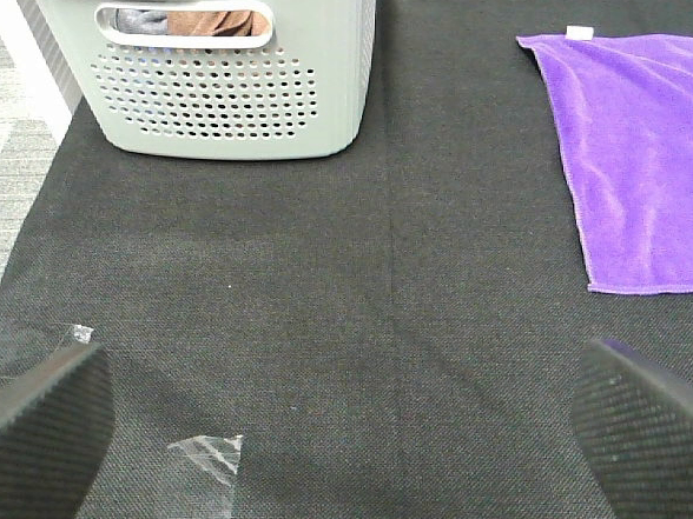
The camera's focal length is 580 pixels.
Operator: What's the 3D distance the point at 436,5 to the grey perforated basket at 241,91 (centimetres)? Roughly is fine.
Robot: 33 cm
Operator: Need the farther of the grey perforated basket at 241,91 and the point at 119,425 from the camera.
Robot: the grey perforated basket at 241,91
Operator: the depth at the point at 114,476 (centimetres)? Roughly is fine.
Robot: 35 cm
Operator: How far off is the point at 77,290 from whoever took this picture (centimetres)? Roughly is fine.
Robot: 43 cm
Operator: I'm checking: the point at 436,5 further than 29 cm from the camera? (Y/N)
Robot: Y
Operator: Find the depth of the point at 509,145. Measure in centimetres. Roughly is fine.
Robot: 51 cm
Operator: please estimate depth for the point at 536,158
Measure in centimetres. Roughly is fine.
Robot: 50 cm
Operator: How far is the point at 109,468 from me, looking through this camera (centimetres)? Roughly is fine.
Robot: 35 cm
